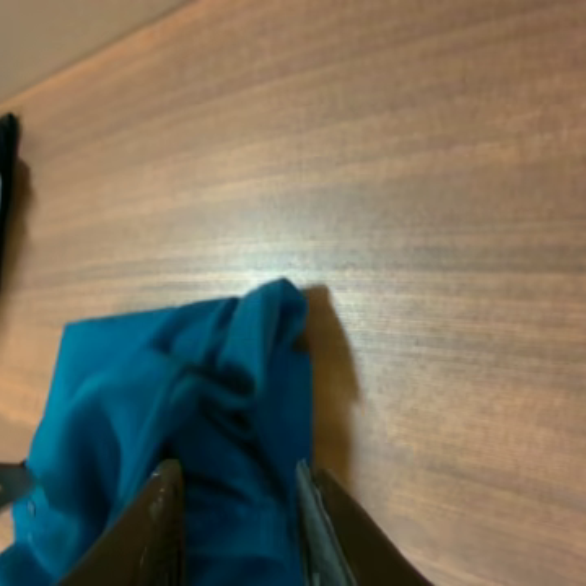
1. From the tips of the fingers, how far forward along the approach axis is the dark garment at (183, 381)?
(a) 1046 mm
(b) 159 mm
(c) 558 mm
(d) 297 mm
b
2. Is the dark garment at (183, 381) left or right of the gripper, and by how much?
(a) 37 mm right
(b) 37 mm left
b
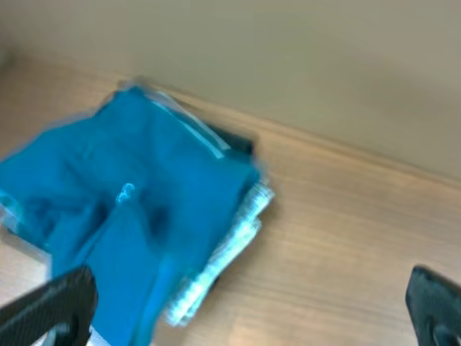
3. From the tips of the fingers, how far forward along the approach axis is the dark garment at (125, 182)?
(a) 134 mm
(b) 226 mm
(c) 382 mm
b
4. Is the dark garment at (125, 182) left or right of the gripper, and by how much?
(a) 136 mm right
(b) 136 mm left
b
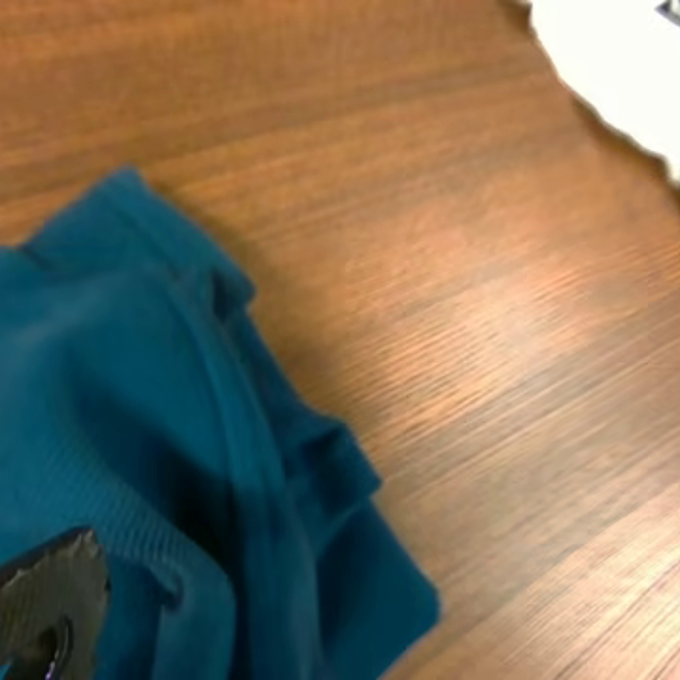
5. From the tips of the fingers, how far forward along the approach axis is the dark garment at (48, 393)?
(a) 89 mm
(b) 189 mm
a
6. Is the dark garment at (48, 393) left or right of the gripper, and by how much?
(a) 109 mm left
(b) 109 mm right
a
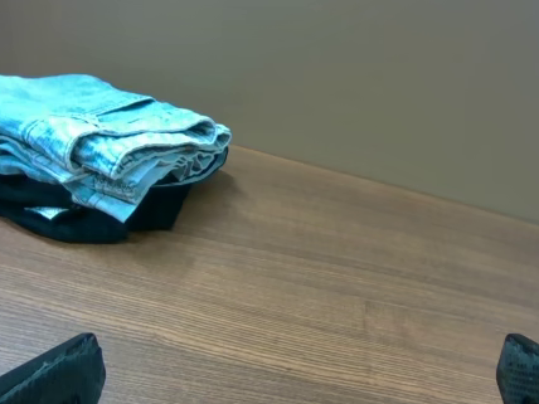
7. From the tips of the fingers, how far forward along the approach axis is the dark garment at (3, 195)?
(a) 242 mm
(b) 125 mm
a
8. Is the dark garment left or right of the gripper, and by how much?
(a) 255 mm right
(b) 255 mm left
b
